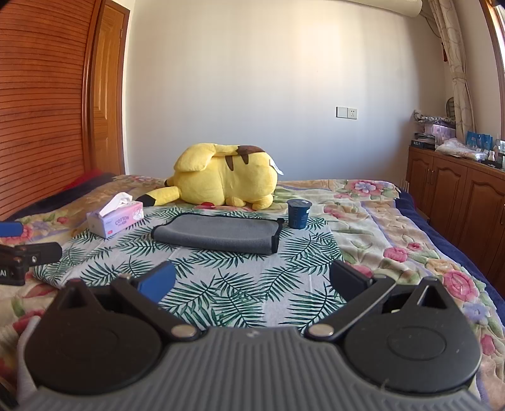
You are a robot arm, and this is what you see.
<question>What's the actual width across the dark blue cup near x=299, y=209?</question>
<answer>The span of the dark blue cup near x=299, y=209 from edge to edge is 2.1 inches.</answer>
<question>Check the length of the dark blue cup near x=299, y=209.</question>
<answer>Lengthwise, the dark blue cup near x=299, y=209 comes in at around 3.1 inches.</answer>
<question>How far away from the viewer does the floral bedspread near x=377, y=240 sit?</question>
<answer>The distance between the lens and the floral bedspread near x=377, y=240 is 22.8 inches.</answer>
<question>What is the distance between the dark blue cup near x=299, y=209 and the tissue box near x=106, y=226, measured point to point?</question>
<answer>The dark blue cup near x=299, y=209 and the tissue box near x=106, y=226 sit about 19.5 inches from each other.</answer>
